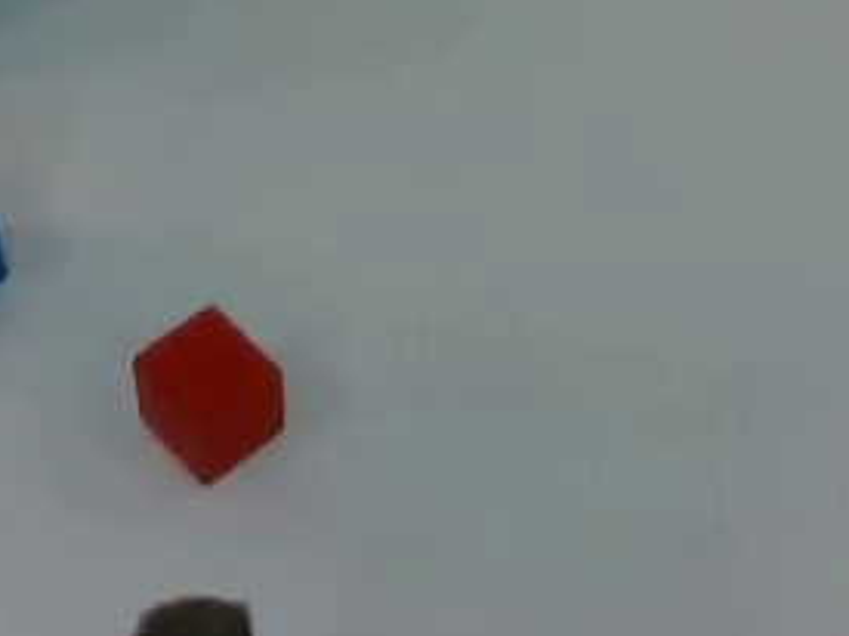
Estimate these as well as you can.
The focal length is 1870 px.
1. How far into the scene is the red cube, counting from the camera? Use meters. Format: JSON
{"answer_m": 0.490}
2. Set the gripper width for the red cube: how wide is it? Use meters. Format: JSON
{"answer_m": 0.036}
